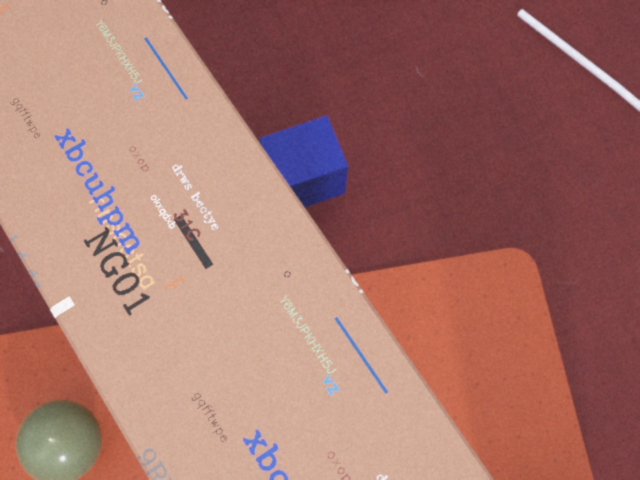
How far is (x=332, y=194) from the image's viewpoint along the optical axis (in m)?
0.474

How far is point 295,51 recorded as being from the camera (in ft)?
1.662

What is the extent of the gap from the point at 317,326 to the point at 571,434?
0.989 feet

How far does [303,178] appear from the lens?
1.445 ft

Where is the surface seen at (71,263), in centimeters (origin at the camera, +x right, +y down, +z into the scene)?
(-5.2, 0.5, 18.2)

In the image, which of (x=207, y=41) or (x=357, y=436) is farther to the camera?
(x=207, y=41)

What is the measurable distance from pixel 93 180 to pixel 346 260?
0.947 ft

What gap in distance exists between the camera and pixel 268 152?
0.445 meters

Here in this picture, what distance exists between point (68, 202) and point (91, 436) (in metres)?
0.249

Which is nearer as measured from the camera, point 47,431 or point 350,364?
point 350,364

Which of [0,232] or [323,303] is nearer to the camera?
[323,303]

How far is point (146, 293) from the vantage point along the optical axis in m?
0.181

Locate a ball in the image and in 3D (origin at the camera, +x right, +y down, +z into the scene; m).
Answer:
[58,441], at (-0.120, 0.092, 0.398)

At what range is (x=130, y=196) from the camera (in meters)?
0.187

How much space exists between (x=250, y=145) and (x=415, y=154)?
306 mm

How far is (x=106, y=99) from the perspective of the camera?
0.194m

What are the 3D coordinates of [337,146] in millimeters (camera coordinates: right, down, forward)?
(9, -48, 446)

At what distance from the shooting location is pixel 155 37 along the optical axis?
0.652 feet
